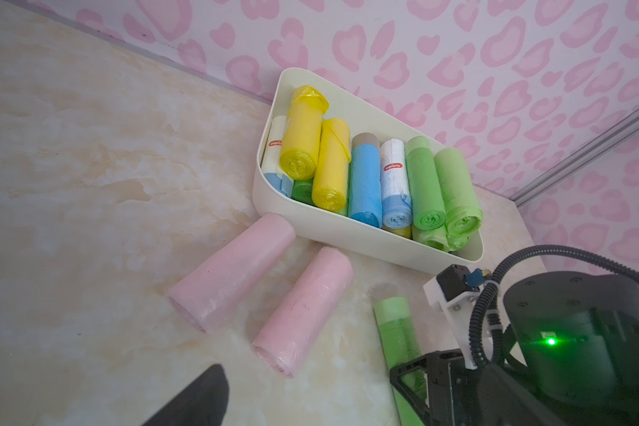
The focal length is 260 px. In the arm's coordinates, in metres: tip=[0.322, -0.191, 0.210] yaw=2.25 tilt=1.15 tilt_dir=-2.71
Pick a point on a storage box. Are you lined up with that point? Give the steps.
Storage box: pixel (352, 237)
Where the gripper would land if lowered vertically: (248, 409)
Offset right in the image ≈ 0.080 m
Offset up in the image ≈ 0.174 m
Image right, in the arm's axes = (cos(yaw), sin(yaw)) = (cos(2.25), sin(2.25)) = (-0.628, 0.778)
Image up, in the arm's axes = (-sin(yaw), cos(yaw)) = (-0.778, -0.628)
Move = offset right · image right + offset up · image up = 0.080 · (-0.628, 0.778) + 0.174 · (-0.778, -0.628) = (-0.186, -0.047) m
Target = tip + move = (0.322, -0.191) + (-0.186, -0.047) = (0.136, -0.238) m
Distance to move = √((-0.186)² + (-0.047)²) = 0.192 m
Lined up (within 0.02 m)? 0.192 ≥ 0.02, so no
